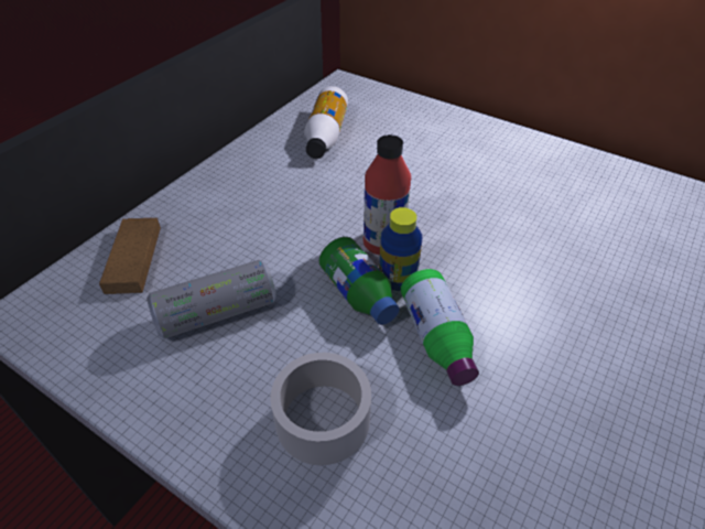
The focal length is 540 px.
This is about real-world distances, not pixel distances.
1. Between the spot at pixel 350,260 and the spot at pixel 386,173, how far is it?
10.7 cm
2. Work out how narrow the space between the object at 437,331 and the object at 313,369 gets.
7.8 cm
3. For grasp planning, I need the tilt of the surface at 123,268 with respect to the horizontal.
0°
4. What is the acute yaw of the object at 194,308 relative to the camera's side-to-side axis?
25°
